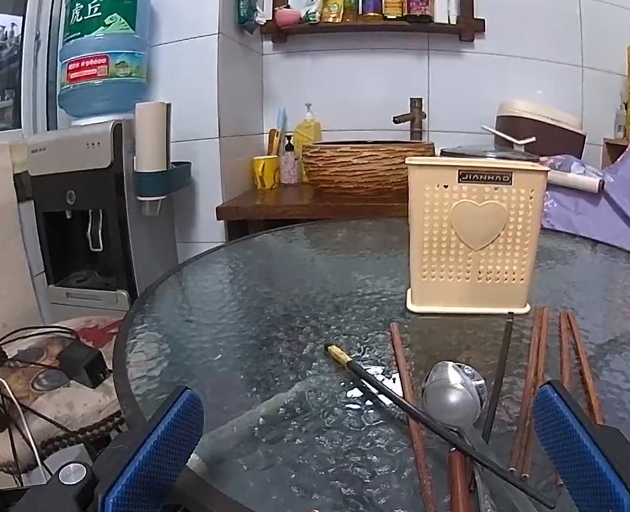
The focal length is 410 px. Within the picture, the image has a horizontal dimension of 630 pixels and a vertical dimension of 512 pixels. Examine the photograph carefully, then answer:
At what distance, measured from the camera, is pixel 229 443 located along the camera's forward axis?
25.0 centimetres

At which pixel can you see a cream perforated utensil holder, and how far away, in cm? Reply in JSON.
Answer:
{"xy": [474, 233], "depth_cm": 37.9}

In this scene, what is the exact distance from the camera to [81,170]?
2.871ft

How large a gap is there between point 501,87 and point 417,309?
1207mm

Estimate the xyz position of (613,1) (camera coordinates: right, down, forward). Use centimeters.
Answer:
(110.8, -102.0, 105.0)

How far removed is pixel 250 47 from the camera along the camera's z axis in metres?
1.251

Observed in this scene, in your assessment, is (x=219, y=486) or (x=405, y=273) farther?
(x=405, y=273)

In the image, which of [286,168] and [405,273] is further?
[286,168]

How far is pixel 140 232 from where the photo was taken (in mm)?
992

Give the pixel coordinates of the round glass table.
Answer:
(263, 325)

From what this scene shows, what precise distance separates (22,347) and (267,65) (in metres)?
1.227

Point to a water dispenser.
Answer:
(92, 198)

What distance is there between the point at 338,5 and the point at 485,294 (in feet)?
3.941

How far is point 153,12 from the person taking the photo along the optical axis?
1006 mm

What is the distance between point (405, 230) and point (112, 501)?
723 mm

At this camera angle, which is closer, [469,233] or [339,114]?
[469,233]

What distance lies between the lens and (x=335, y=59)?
1.347 metres

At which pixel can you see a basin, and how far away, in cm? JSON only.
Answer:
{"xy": [363, 166], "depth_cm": 102.1}

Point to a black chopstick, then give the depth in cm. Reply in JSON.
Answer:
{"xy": [412, 409], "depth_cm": 25.8}

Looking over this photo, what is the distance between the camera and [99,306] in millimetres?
980

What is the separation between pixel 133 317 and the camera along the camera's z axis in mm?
441

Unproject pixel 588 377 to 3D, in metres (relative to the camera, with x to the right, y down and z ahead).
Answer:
(0.215, 0.097, 0.265)
